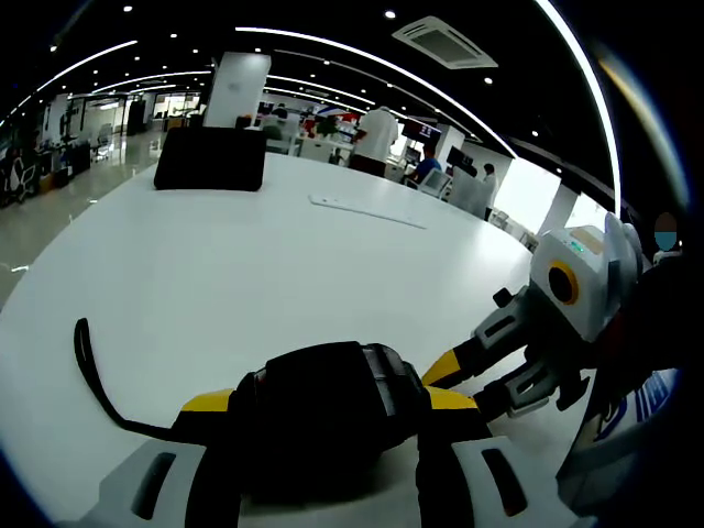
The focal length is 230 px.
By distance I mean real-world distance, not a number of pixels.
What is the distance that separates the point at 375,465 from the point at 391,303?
0.558 ft

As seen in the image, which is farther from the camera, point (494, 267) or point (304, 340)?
point (494, 267)

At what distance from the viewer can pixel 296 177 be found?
55.0 centimetres

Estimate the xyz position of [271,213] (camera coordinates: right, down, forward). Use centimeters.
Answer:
(-10.7, -9.9, 34.1)

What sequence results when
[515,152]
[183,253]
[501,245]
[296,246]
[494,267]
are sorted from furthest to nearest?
[515,152] > [501,245] > [494,267] > [296,246] > [183,253]

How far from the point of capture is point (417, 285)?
0.979 feet

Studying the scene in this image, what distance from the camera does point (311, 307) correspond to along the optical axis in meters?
0.213

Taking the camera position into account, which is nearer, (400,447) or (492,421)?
(400,447)

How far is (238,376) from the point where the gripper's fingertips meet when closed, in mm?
77

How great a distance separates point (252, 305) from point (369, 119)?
2.613m

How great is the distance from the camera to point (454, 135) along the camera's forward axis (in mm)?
5386

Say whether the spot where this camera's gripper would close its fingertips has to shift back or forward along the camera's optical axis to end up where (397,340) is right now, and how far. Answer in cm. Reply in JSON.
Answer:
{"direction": "forward", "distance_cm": 9.4}

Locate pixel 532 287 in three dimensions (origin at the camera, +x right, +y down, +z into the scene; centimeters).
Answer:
(15.5, 0.8, 14.0)

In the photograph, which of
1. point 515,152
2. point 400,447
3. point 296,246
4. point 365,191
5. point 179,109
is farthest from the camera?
point 515,152

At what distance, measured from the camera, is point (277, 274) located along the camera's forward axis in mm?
234

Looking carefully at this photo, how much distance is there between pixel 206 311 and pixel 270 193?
308 mm

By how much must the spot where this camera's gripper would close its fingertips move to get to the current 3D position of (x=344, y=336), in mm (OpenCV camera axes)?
(0, -9, 81)

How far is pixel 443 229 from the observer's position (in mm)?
573

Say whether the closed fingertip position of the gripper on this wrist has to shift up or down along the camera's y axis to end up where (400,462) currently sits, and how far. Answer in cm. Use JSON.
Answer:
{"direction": "down", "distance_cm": 6.6}

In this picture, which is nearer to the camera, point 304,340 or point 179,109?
point 304,340

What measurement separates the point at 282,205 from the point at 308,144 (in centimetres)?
353.6

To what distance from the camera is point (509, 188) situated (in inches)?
189.26

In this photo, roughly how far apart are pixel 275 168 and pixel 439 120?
286.19 inches

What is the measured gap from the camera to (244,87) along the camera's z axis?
10.292 feet

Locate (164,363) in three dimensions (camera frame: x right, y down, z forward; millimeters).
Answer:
(-124, 60, 122)

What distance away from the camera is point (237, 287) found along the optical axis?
0.202 metres

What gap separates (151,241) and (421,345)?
32.3 centimetres
